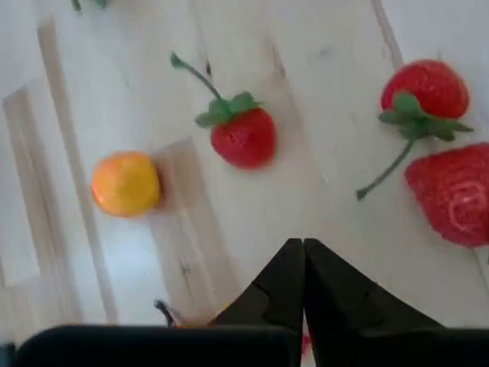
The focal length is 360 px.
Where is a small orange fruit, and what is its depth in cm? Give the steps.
Pixel: (126, 182)
Edges: (90, 184), (160, 184)
Apparent span = 160 - 90 = 70 px
Actual span ~ 2.9 cm
Depth = focal length * actual span / apparent span = 360 * 2.9 / 70 = 14.9 cm
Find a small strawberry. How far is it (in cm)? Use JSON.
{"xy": [243, 136], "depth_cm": 14.0}
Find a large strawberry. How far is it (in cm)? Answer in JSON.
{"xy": [466, 192], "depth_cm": 9.9}
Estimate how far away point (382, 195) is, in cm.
13.5
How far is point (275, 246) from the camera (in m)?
0.152
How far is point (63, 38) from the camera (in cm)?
20.0
